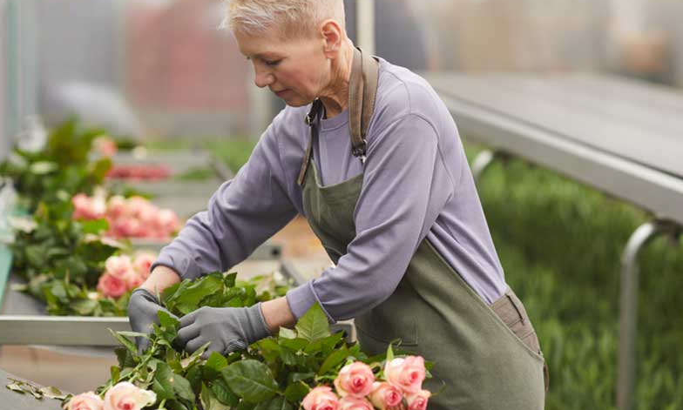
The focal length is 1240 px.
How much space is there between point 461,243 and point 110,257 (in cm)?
115

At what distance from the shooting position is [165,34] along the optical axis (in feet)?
33.1

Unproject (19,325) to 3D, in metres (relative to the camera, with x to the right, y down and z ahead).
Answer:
(-0.62, 0.23, 2.39)

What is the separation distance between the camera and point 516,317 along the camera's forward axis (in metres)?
2.03

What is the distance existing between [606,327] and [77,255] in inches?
99.4

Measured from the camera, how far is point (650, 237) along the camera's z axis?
370 cm

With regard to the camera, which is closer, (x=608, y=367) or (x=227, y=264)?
(x=227, y=264)

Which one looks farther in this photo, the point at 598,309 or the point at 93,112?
the point at 93,112

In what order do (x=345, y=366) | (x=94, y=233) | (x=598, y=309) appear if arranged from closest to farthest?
(x=345, y=366) → (x=94, y=233) → (x=598, y=309)

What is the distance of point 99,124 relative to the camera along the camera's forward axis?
10008 millimetres

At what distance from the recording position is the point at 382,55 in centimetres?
1082

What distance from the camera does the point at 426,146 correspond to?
6.10 feet

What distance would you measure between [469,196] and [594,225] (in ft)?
16.5

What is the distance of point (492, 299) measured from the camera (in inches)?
78.8

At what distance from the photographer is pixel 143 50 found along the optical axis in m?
10.1

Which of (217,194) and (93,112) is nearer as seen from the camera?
(217,194)

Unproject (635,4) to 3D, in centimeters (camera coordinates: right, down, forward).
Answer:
(261, -178, 1092)

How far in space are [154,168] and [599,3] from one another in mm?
6736

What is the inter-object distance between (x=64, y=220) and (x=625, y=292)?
1684 mm

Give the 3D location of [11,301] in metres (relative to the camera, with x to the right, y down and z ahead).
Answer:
(-0.71, 0.21, 2.68)

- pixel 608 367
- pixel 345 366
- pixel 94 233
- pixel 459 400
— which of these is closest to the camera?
pixel 345 366

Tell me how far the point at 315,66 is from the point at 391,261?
0.31 m

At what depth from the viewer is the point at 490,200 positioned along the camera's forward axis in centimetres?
789
